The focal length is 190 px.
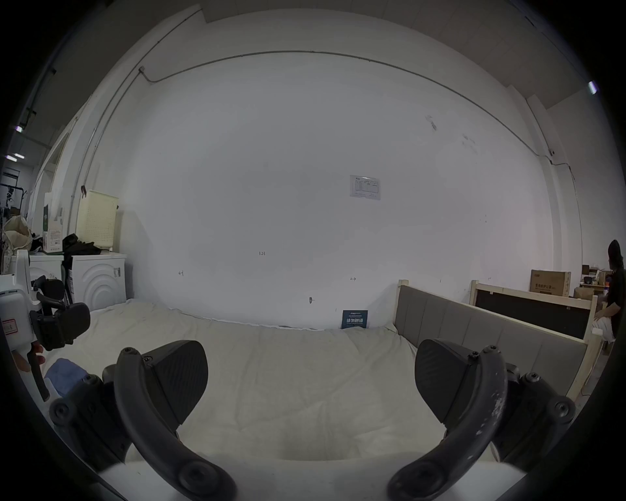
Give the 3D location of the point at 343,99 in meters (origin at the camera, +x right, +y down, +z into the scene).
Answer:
(0.257, -1.283, 1.212)

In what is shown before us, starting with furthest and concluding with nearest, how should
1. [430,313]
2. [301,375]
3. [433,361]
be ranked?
1. [430,313]
2. [301,375]
3. [433,361]

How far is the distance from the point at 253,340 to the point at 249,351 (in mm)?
124

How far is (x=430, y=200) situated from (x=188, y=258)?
6.145ft

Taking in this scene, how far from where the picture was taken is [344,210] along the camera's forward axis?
3.934 ft

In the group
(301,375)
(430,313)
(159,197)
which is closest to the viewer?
(301,375)

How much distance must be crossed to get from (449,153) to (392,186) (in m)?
0.819

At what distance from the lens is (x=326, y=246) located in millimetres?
1190

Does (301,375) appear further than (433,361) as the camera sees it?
Yes

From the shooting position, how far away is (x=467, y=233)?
1.246 meters

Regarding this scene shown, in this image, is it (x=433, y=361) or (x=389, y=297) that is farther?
(x=389, y=297)

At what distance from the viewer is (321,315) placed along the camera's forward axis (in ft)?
3.871

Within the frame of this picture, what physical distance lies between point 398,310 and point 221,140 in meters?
1.768

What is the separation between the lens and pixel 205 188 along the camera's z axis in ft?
3.774

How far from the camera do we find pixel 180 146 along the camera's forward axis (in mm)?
1139

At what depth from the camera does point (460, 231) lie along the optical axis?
1.242 m

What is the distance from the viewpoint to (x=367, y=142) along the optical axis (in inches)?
47.86

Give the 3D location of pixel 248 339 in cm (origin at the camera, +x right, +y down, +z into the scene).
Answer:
(-33.6, 45.9, 86.0)

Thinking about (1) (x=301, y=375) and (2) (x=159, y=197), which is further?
(2) (x=159, y=197)

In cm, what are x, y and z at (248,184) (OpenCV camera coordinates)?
(-44.1, -45.7, 116.6)

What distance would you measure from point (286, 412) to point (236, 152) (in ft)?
4.907

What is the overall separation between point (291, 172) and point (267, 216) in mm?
344

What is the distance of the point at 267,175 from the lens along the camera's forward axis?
1.174m
